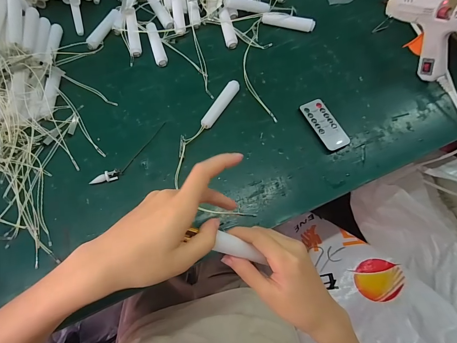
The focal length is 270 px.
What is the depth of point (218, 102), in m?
0.40
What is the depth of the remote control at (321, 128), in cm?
40.6
